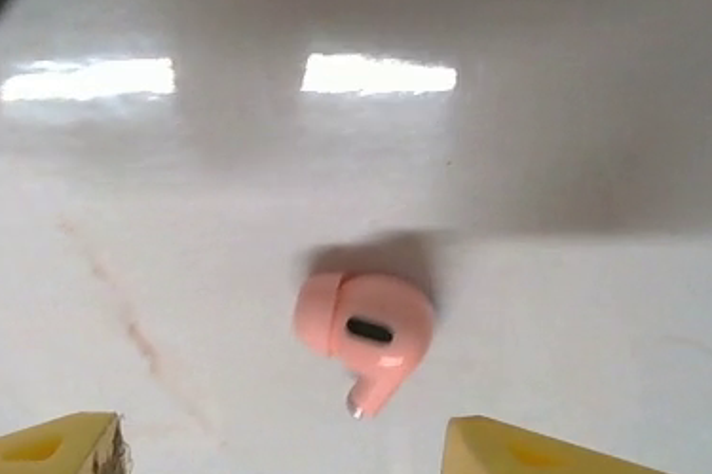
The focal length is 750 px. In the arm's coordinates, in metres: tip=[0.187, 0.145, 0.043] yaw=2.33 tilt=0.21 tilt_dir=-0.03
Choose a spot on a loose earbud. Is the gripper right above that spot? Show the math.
Loose earbud: at (365, 327)
Where the gripper would land: (306, 315)
Offset right in the image ≈ 0.008 m
Offset up in the image ≈ 0.002 m
Image right, in the arm's axes = (cos(yaw), sin(yaw)) = (cos(2.33), sin(2.33)) = (-0.688, 0.725)
Image up, in the arm's axes = (-sin(yaw), cos(yaw)) = (-0.725, -0.688)
Move = offset right × image right + offset up × image up = 0.008 × (-0.688, 0.725) + 0.002 × (-0.725, -0.688) = (-0.007, 0.004) m
Goal = tip + move = (0.187, 0.145) + (-0.007, 0.004) = (0.180, 0.149) m
Length of the move = √((-0.007)² + 0.004²) = 0.008 m
Lined up (within 0.02 m)? 0.008 < 0.02, so yes
